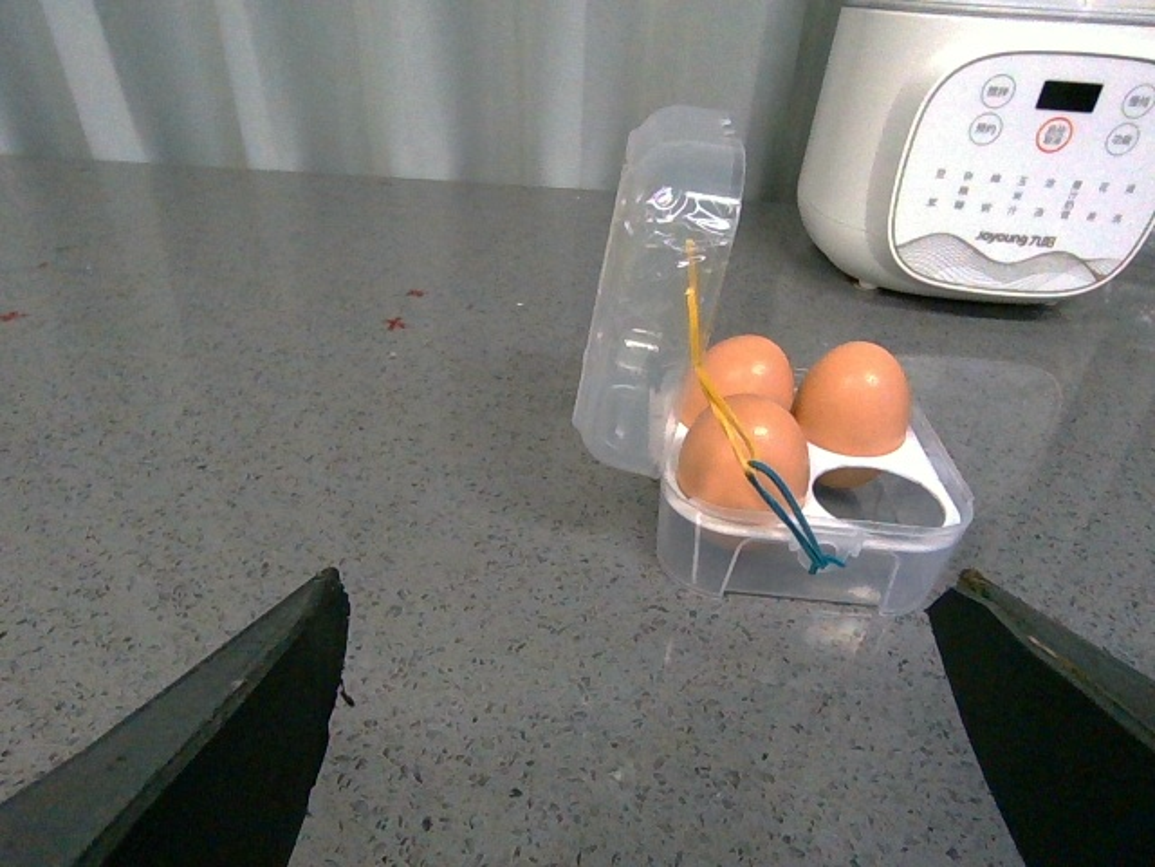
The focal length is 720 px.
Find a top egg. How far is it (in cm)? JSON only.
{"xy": [852, 405], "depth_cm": 24.9}
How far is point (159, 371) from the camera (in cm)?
34.5
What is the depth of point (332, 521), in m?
0.26
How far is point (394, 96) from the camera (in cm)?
65.8
